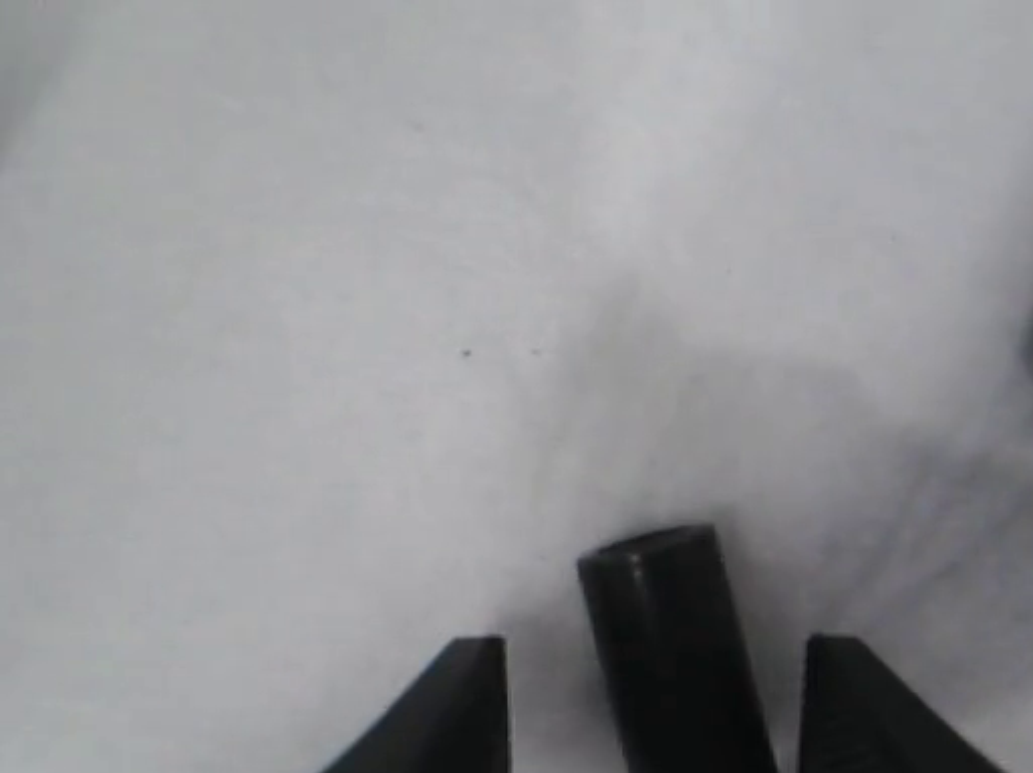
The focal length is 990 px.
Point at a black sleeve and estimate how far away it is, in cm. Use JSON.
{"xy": [679, 679], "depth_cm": 11.6}
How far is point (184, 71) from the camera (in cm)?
12.5
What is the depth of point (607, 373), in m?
0.126
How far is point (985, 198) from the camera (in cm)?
12.6
